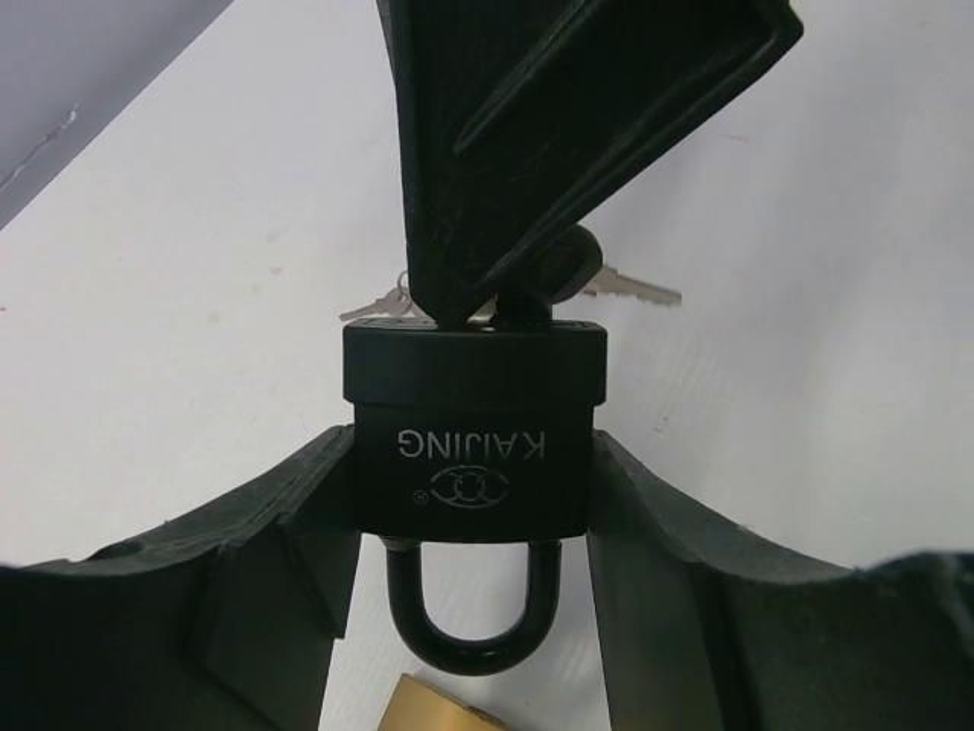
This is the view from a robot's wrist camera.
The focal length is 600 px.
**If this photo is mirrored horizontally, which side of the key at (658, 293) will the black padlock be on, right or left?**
right

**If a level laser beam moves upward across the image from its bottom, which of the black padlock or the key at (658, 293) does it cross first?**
the black padlock

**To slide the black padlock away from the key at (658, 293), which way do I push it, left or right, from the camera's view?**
left

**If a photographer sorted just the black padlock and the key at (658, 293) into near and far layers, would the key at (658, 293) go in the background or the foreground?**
the background

